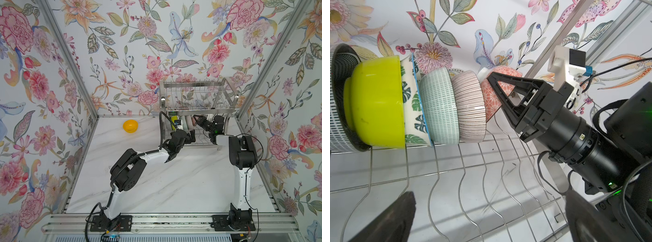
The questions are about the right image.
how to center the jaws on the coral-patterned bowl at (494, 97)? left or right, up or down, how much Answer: 0.008 m right, 0.002 m up.
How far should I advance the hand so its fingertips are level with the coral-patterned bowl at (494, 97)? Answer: 0.155 m.
